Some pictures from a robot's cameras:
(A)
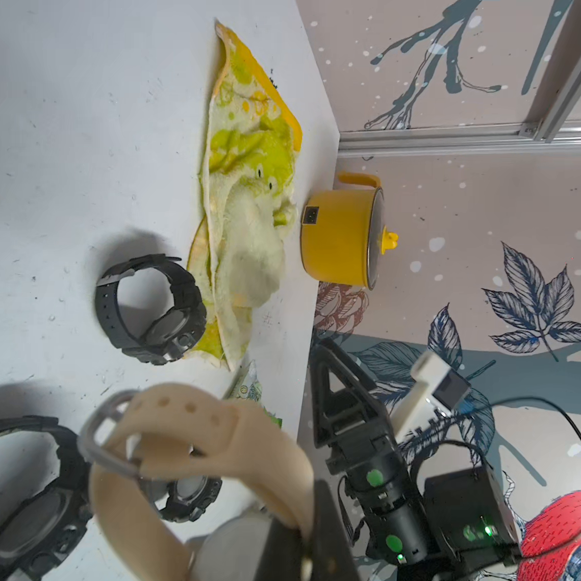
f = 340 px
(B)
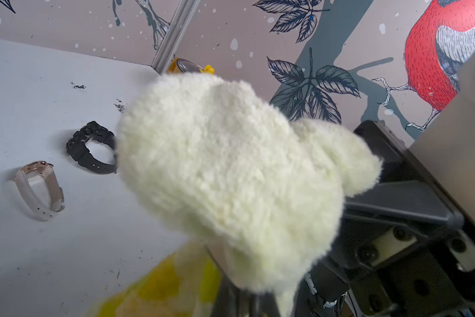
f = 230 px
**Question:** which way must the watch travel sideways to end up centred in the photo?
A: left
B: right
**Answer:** B

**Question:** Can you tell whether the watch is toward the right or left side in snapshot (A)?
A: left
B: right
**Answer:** A

